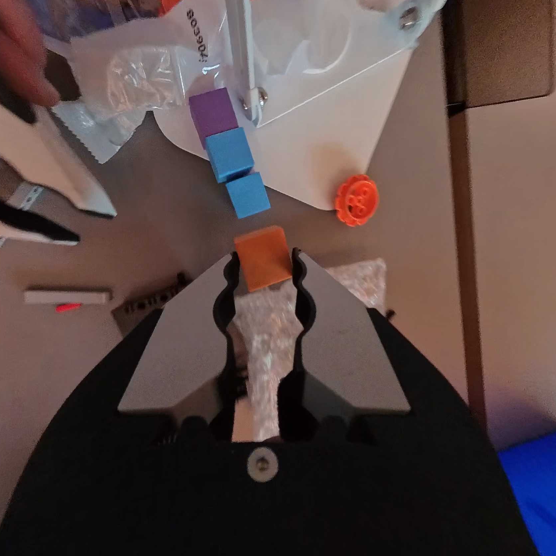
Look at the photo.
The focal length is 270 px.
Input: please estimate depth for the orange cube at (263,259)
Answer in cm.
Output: 13.2cm
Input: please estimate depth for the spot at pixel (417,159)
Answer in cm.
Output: 24.1cm
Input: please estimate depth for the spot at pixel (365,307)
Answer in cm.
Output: 9.6cm
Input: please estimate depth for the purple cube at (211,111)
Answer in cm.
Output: 16.9cm
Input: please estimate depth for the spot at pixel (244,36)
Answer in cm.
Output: 13.2cm
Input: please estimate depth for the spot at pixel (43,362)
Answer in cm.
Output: 19.3cm
